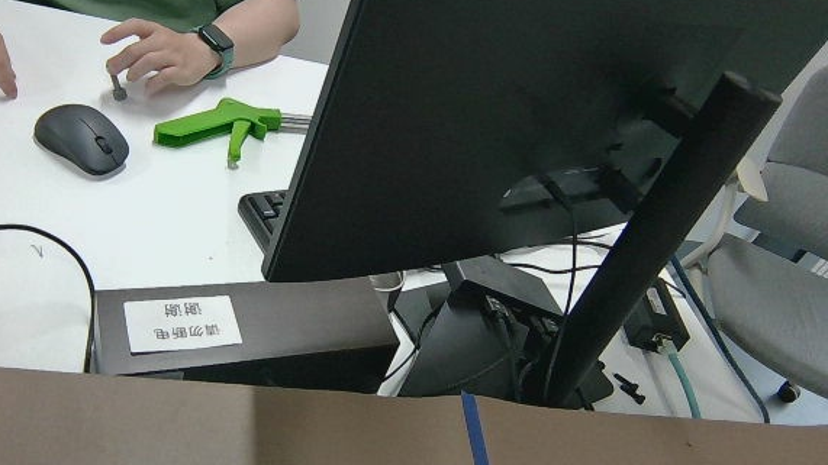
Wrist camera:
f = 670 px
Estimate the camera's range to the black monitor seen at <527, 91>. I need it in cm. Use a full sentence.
The black monitor seen at <527, 91> appears at a camera distance of 42.3cm.
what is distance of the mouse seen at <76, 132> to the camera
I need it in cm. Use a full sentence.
From the lens, the mouse seen at <76, 132> is about 69.3cm away.
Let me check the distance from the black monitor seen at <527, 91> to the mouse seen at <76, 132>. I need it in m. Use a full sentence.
Measured point to point, the black monitor seen at <527, 91> and the mouse seen at <76, 132> are 0.484m apart.
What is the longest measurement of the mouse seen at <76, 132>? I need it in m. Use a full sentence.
At full length, the mouse seen at <76, 132> measures close to 0.096m.
